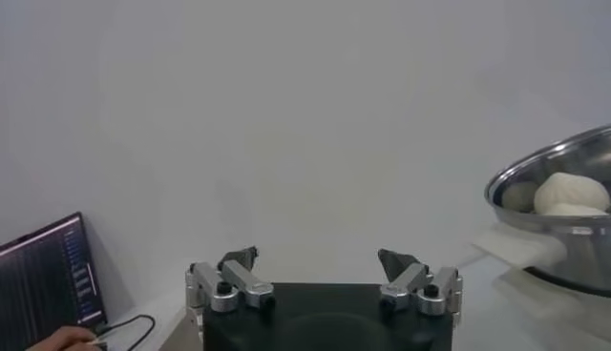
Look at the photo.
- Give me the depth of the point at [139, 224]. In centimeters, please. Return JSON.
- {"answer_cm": 71.5}
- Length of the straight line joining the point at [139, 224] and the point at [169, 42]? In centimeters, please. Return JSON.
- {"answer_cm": 40.5}
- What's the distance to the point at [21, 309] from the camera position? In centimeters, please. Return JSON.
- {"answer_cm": 68.3}
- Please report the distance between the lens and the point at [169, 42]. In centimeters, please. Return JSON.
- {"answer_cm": 65.7}
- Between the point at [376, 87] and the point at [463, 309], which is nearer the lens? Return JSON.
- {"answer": "point at [463, 309]"}
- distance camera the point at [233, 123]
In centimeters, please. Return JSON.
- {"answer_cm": 67.3}
